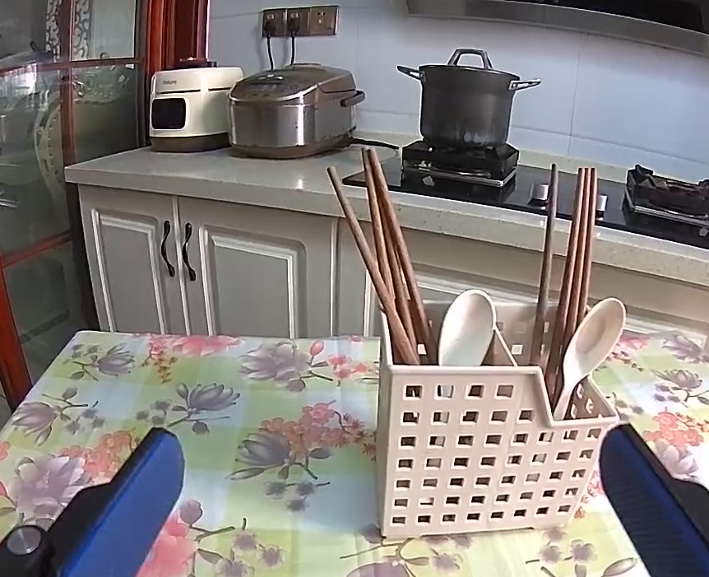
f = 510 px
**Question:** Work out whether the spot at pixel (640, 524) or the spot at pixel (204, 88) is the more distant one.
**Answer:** the spot at pixel (204, 88)

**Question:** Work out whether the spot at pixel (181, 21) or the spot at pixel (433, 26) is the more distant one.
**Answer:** the spot at pixel (181, 21)

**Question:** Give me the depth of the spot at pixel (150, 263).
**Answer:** 113.3 centimetres

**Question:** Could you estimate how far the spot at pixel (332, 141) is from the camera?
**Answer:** 120.6 centimetres

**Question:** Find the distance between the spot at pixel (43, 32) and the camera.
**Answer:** 108.3 centimetres

